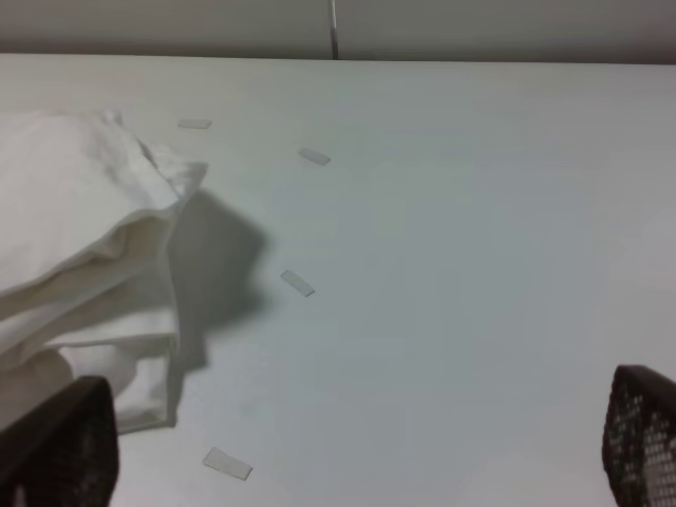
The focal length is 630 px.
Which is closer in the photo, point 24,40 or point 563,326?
point 563,326

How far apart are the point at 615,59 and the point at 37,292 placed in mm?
561

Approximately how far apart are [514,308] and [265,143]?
0.844 ft

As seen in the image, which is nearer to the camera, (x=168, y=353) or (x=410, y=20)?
(x=168, y=353)

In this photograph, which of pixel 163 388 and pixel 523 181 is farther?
pixel 523 181

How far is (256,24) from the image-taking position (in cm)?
64.6

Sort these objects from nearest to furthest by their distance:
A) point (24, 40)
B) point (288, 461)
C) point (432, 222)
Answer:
1. point (288, 461)
2. point (432, 222)
3. point (24, 40)

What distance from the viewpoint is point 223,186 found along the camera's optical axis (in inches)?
19.66

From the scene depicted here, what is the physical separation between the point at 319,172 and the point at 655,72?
0.334 meters

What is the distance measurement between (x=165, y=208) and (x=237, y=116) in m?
0.256

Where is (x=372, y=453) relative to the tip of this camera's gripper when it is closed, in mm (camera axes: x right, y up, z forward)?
(14, -71, 213)

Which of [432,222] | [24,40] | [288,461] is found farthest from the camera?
[24,40]

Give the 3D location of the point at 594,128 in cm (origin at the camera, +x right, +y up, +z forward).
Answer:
(21.5, 10.8, 53.5)

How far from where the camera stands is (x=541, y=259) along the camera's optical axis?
0.429m

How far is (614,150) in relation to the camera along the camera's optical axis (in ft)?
1.681

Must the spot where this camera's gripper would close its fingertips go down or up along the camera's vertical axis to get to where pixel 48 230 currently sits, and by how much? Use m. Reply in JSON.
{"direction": "up", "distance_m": 0.044}

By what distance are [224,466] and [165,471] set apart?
0.031 metres

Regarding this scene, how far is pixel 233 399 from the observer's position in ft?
1.178

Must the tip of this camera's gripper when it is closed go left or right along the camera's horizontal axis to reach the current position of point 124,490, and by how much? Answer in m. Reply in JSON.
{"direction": "left", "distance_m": 0.111}

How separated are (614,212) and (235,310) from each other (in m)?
0.277

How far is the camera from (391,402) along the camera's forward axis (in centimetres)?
35.4

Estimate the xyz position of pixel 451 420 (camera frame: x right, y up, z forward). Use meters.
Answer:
(0.062, -0.088, 0.344)

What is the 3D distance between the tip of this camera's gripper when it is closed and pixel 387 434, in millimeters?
231

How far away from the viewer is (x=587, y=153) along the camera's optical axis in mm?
510

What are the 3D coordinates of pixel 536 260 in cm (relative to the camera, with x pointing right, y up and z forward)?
(13.4, -0.2, 42.8)

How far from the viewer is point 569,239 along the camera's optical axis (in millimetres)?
442

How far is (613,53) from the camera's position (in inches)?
24.50
